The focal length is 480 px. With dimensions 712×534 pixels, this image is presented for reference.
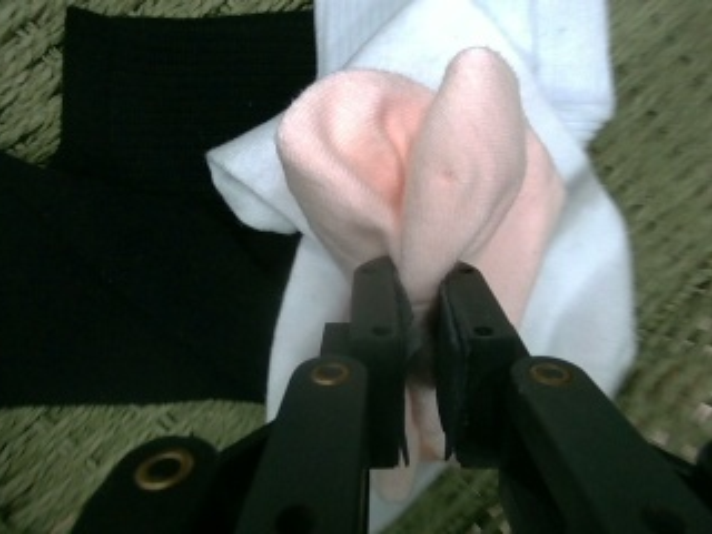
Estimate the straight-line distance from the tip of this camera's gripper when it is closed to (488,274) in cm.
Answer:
2.1

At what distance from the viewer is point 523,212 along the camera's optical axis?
0.118 m

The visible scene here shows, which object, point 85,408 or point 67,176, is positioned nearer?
point 67,176

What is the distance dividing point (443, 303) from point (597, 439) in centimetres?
3.9

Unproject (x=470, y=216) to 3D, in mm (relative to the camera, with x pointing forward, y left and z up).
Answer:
(89, -21, 9)

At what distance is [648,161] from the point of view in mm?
178

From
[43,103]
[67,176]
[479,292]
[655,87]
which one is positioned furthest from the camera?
[655,87]

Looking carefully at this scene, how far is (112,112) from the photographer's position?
0.145 metres

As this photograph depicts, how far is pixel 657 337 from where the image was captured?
171mm

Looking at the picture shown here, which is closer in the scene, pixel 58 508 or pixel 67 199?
pixel 67 199

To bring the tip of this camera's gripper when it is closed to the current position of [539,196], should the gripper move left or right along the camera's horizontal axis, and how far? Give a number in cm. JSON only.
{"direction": "right", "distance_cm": 3.4}

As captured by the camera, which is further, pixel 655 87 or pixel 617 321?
pixel 655 87

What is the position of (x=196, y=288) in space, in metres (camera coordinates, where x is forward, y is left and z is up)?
(0.144, 0.047, -0.006)

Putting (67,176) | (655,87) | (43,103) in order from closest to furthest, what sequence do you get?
(67,176)
(43,103)
(655,87)

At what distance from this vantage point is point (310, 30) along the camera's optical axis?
155 mm

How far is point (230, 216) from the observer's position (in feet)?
0.482

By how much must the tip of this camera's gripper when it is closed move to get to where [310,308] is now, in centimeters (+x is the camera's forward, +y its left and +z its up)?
(1.4, 2.4, -0.3)

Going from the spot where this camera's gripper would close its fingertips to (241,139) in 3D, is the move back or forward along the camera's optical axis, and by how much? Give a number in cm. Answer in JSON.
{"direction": "forward", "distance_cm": 2.4}

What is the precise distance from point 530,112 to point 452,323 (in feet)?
0.292

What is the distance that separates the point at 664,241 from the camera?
0.179 metres

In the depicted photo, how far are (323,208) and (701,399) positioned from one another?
0.124m

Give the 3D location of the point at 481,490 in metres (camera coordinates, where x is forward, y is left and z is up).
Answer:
(0.172, -0.045, -0.081)

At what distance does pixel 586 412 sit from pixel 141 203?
0.407 ft

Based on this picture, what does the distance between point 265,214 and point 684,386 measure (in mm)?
137

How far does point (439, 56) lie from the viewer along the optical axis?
13.5 centimetres

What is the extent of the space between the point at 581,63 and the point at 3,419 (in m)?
0.224

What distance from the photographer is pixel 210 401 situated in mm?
159
